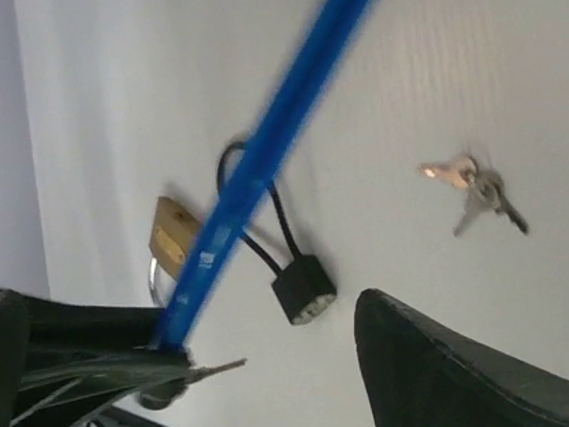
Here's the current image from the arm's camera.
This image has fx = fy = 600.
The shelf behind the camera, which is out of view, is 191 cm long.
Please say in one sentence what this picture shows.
The picture shows two locks and some keys on a pale surface, with a long blue object and dark gripper fingers in front of them.
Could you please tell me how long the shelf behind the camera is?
191 cm
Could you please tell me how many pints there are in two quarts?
There are four pints in two quarts.
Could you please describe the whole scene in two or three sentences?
A pale surface is seen from above, with a brass-coloured padlock, a black lock with a looped cable and a small bunch of keys lying on it. A long, blue, strip-like object crosses the view diagonally in front of the locks. Dark gripper fingers reach in from the lower edge, and a thin metal piece sticks out near the left one.
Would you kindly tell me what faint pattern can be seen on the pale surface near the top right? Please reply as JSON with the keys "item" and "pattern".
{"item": "pale surface", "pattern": "faint thin lines"}
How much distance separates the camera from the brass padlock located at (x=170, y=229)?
Maybe 0.475 metres.
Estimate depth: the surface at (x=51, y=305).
Close to 0.196 metres.
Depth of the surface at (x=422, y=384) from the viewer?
Maybe 0.109 metres.
